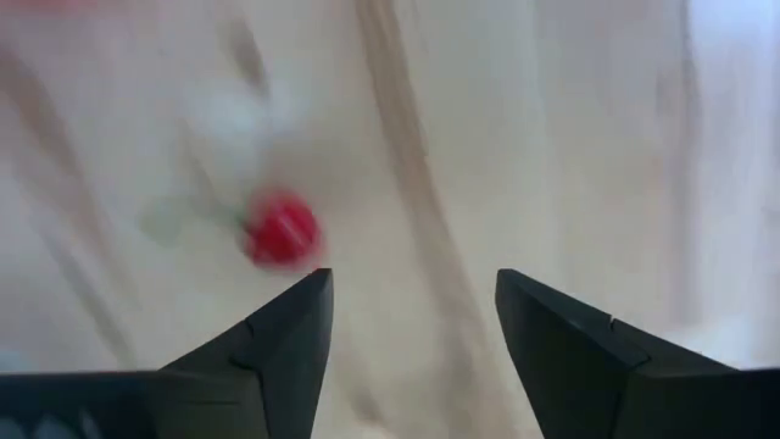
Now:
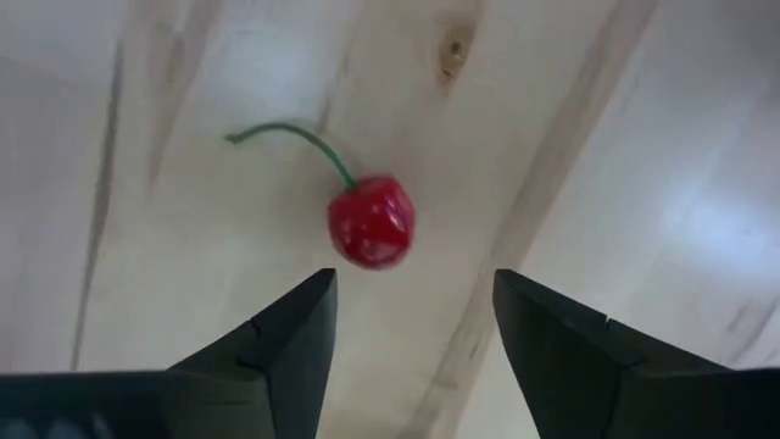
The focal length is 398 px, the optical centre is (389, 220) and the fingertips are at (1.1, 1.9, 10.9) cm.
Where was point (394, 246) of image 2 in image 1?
[306, 246]
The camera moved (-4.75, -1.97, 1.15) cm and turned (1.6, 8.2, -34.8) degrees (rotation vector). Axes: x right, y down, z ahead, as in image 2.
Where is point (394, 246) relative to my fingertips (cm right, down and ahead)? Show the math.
In image 1: (306, 246)
Lens distortion: small
Corrected for the turn = (306, 246) rotated by (-1.6, -8.2, 34.8) degrees = (244, 186)
Shift in x = 244 - 394 = -150 px
Pixels from centre = 244 - 389 = -145 px
Depth = (focal length * move right - pixels from centre * move ahead) / shift = (398 * (-4.75) - (-145) * 1.15) / (-150) = (-1890.5 - (-166.75)) / (-150) = -1723.75 / (-150) = 11.5 cm
Right of the camera = (x - centre x) * depth / focal length = (394 - 389) * 11.5 / 398 = 0.1 cm
Down from the camera = (y - centre y) * depth / focal length = (246 - 220) * 11.5 / 398 = 0.8 cm
Offset = (right, down, depth) - fingertips = (0.1, 0.8, 11.5) - (1.1, 1.9, 10.9) = (-1.0, -1.1, 0.6) cm
Between the fingers? maybe
